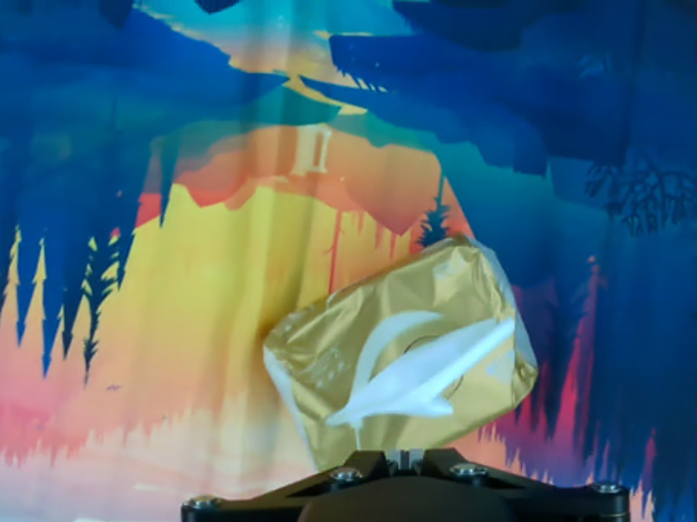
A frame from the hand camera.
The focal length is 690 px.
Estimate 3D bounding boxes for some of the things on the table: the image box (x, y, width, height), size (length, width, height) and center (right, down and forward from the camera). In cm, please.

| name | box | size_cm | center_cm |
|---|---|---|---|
| gold tissue pack | [263, 237, 275, 233] | [13.2, 9.6, 8.8] | [3.0, 5.3, 36.3] |

